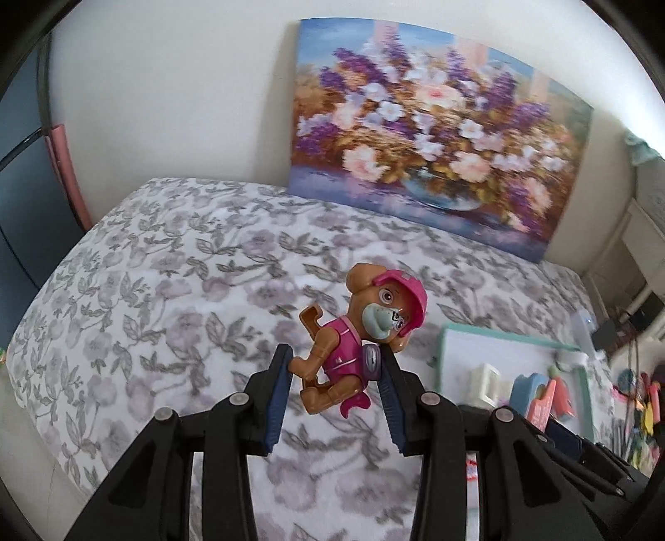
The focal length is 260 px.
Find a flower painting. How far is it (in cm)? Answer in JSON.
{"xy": [436, 137], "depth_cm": 37.5}
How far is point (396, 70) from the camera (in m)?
0.314
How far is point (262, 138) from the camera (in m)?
0.518
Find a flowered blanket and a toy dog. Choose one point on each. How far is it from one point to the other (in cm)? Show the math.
Flowered blanket: pixel (166, 291), depth ≈ 34.0 cm
Toy dog: pixel (366, 326), depth ≈ 11.4 cm
Offset in the image plane ≈ 27.4 cm
Depth offset = 34.0 - 11.4 = 22.6 cm
Distance = √(offset in the image plane² + depth offset²) = √(27.4² + 22.6²) = 35.5 cm
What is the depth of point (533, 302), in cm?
37.0
